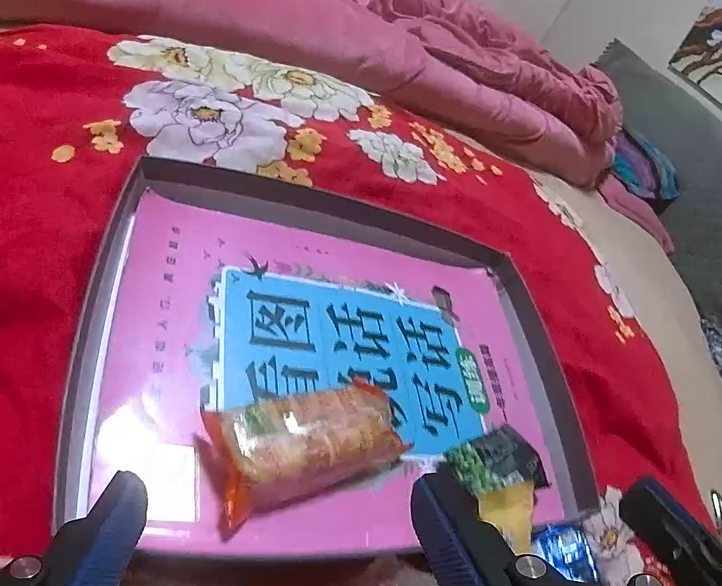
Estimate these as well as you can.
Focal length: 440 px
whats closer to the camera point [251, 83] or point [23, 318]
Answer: Point [23, 318]
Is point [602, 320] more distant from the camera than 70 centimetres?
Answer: No
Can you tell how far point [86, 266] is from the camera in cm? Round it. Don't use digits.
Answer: Twenty centimetres
